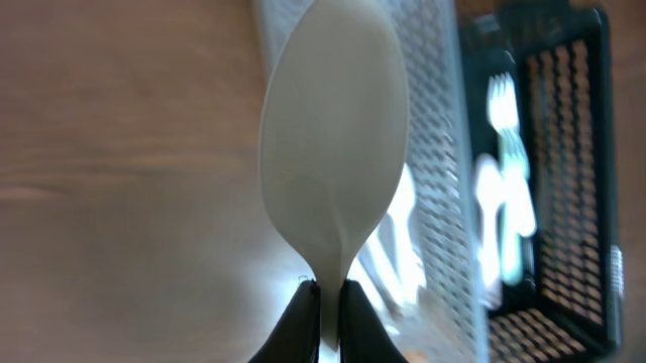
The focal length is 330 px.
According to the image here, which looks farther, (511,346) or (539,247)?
(539,247)

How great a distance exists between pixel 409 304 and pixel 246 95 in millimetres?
265

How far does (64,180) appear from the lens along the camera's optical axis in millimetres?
287

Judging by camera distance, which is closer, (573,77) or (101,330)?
(573,77)

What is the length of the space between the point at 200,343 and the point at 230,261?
8.9cm

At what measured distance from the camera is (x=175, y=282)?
310mm

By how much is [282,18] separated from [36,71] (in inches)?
8.37

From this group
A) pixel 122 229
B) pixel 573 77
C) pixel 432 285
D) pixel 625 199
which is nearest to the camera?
pixel 573 77

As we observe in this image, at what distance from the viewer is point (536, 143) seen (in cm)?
31.3

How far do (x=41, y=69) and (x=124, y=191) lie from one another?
0.396 ft

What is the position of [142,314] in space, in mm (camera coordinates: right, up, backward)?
(-174, -126, -310)

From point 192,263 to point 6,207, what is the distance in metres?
0.164

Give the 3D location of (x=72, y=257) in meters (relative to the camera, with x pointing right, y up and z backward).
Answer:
(-0.231, -0.069, -0.296)

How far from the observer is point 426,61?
0.836 feet

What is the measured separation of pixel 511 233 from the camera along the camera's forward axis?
0.339 metres

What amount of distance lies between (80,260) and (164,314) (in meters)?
0.090

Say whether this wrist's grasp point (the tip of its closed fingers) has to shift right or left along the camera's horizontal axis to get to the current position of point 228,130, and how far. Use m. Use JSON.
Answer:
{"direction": "left", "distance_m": 0.087}

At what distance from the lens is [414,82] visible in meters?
0.282

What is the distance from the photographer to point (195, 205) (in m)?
0.304

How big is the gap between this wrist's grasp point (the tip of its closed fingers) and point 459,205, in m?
0.191

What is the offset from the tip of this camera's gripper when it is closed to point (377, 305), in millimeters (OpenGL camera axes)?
(54, -93, -242)

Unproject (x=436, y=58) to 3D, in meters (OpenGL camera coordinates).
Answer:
(0.081, 0.090, -0.239)

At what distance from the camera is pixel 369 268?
331 millimetres

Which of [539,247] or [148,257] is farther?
[539,247]

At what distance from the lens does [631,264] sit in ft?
1.231

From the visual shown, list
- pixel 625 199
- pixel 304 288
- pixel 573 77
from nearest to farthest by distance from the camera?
pixel 304 288 → pixel 573 77 → pixel 625 199

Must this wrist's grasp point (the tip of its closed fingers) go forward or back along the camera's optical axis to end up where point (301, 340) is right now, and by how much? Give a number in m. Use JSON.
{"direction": "back", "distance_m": 0.035}
